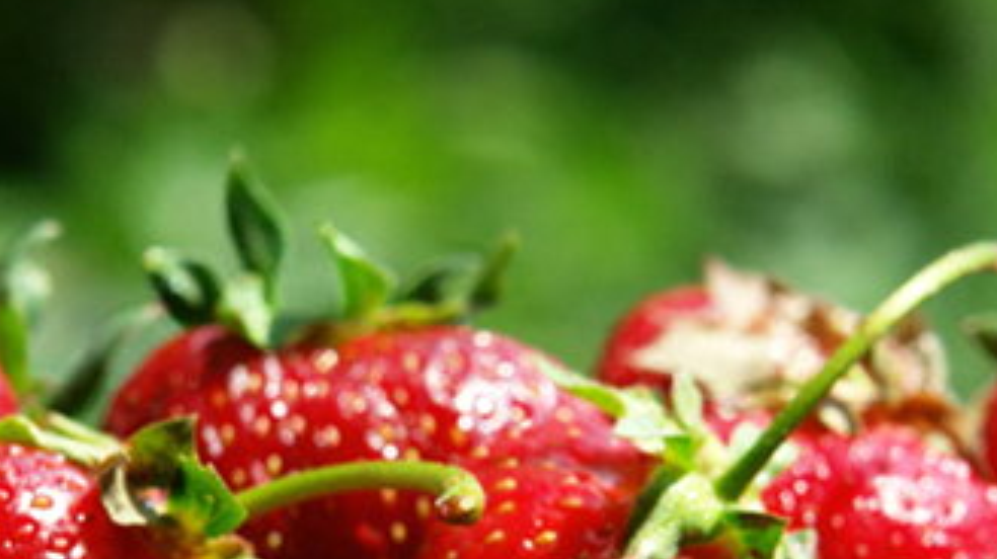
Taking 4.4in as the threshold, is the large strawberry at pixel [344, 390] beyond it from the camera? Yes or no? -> Yes
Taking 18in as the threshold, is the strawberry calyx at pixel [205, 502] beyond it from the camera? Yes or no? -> No
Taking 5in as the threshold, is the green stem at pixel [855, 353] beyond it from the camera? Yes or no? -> Yes
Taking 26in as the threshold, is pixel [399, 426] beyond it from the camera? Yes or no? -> No
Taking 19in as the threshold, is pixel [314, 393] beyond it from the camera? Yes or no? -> No
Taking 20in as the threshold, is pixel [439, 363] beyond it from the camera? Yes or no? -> No
